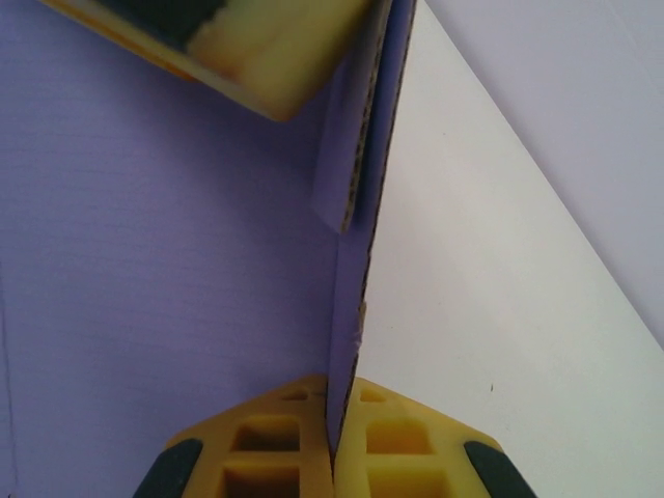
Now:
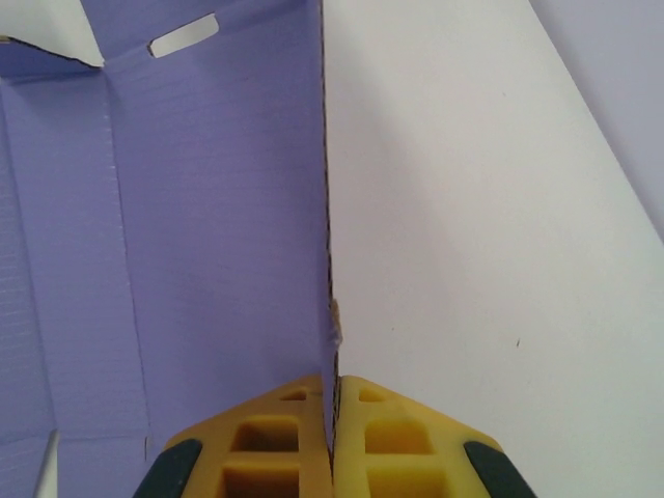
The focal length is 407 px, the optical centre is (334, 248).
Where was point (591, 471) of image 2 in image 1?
out of view
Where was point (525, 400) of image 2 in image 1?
[504, 451]
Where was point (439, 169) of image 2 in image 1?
[390, 218]
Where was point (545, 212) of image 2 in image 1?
[495, 249]
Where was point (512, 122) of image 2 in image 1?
[452, 163]
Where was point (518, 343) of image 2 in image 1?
[489, 390]
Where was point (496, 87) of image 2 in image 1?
[433, 130]
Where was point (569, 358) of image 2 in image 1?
[538, 395]
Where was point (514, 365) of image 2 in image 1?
[488, 415]
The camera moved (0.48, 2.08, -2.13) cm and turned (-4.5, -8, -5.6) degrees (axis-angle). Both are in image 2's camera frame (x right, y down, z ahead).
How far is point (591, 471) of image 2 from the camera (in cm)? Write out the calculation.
Same point in image 1: out of view, so can't triangulate
Depth: about 30.6 cm
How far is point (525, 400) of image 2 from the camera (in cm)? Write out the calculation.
Same point in image 1: (504, 451)
Lens distortion: small
With the camera's turn undone = (504, 451) rotated by (4.5, 8, 5.6) degrees = (547, 443)
Parallax in y = 443 - 400 = 43 px
Pixels from centre = 443 - 248 = 195 px
Depth = (focal length * move down - pixels from centre * move ahead) / parallax = (407 * 2.08 - 195 * (-2.13)) / 43 = (846.56 - (-415.35)) / 43 = 1261.91 / 43 = 29.3 cm
